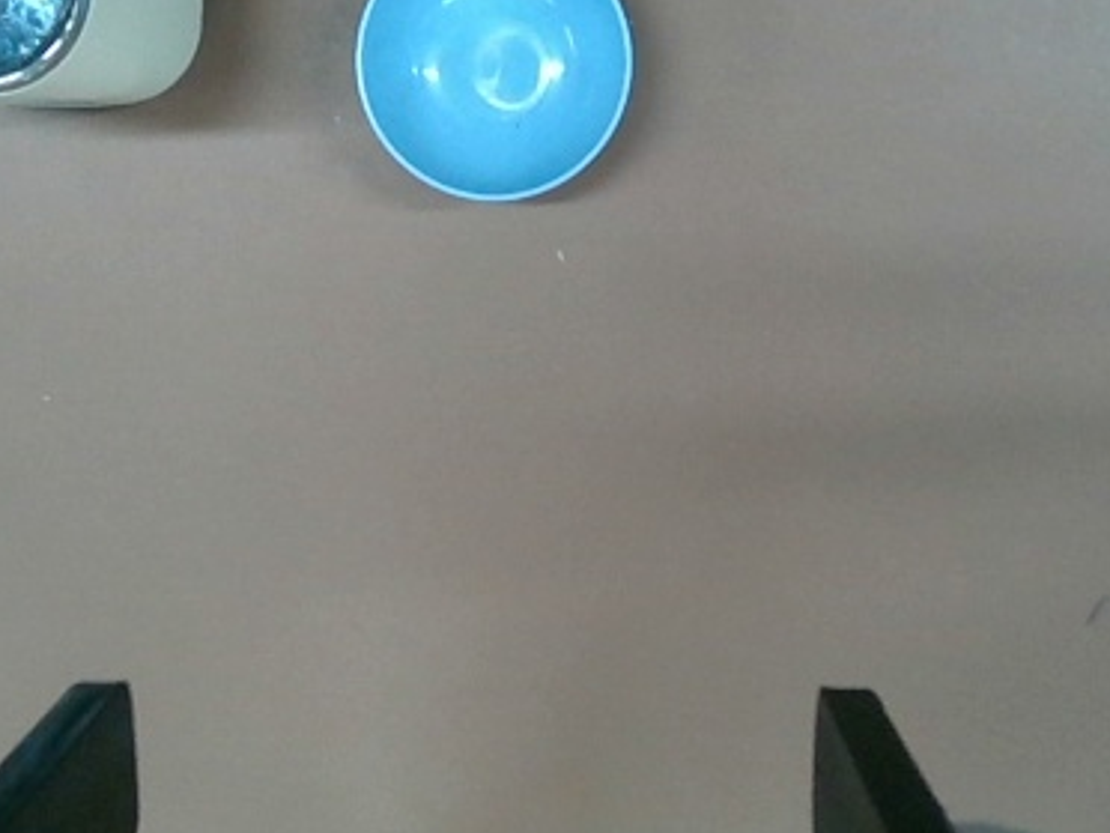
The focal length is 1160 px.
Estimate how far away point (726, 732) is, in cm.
67.3
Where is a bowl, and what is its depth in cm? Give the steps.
Pixel: (493, 37)
Endpoints: (359, 59), (631, 59)
Size in pixels = 631 - 359 = 272 px
Physical size ≈ 13.6 cm
Distance from the camera = focal length × physical size / size in pixels = 1160 × 13.6 / 272 = 58.0 cm
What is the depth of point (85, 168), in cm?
62.3
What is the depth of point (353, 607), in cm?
66.0
